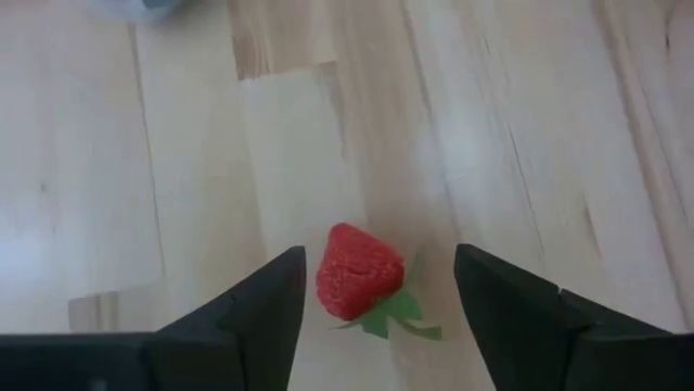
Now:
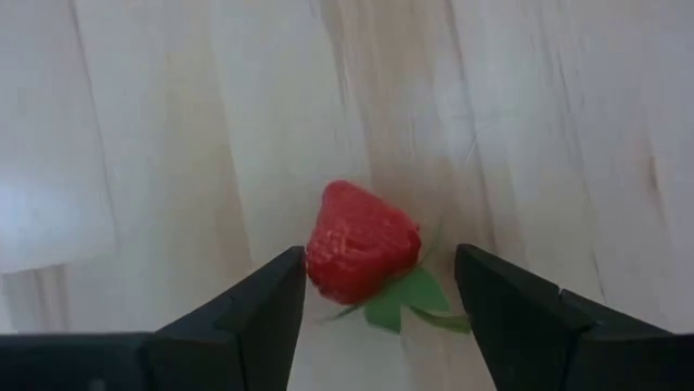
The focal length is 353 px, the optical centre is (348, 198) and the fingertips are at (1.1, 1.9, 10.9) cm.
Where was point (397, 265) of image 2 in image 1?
[386, 287]
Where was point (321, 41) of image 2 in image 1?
[328, 114]
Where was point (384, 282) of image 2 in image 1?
[375, 300]
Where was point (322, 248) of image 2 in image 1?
[328, 274]
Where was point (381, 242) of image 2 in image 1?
[373, 269]
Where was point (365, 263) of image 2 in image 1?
[362, 285]
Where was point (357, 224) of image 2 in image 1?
[355, 256]
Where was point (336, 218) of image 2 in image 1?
[339, 252]
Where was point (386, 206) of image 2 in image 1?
[377, 242]
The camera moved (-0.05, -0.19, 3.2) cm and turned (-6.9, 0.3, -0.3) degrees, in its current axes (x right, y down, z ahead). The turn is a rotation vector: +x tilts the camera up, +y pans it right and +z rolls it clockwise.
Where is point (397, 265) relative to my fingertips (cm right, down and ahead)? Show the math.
Match in image 1: (386, 287)
Lens distortion: small
Corrected for the turn = (386, 287) rotated by (6.9, -0.3, 0.3) degrees = (383, 243)
Parallax in y = 243 - 265 = -22 px
Pixels from centre = 243 - 198 = 45 px
Depth = (focal length * move down - pixels from centre * move ahead) / parallax = (353 * (-0.19) - 45 * 3.2) / (-22) = (-67.07 - 144) / (-22) = -211.07 / (-22) = 9.6 cm
Right of the camera = (x - centre x) * depth / focal length = (397 - 348) * 9.6 / 353 = 1.3 cm
Down from the camera = (y - centre y) * depth / focal length = (265 - 198) * 9.6 / 353 = 1.8 cm
From the fingertips = (right, down, depth) - fingertips = (1.3, 1.8, 9.6) - (1.1, 1.9, 10.9) = (0.2, -0.1, -1.3) cm
Is that point where the fingertips would close? yes
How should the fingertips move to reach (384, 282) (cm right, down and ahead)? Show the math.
Match in image 1: (375, 300)
Lens distortion: small
Corrected for the turn = (375, 300) rotated by (6.9, -0.3, 0.3) degrees = (372, 255)
Parallax in y = 255 - 282 = -27 px
Pixels from centre = 255 - 198 = 57 px
Depth = (focal length * move down - pixels from centre * move ahead) / parallax = (353 * (-0.19) - 57 * 3.2) / (-27) = (-67.07 - 182.4) / (-27) = -249.47 / (-27) = 9.2 cm
Right of the camera = (x - centre x) * depth / focal length = (384 - 348) * 9.2 / 353 = 0.9 cm
Down from the camera = (y - centre y) * depth / focal length = (282 - 198) * 9.2 / 353 = 2.2 cm
From the fingertips = (right, down, depth) - fingertips = (0.9, 2.2, 9.2) - (1.1, 1.9, 10.9) = (-0.2, 0.3, -1.7) cm
Is that point where the fingertips would close? yes
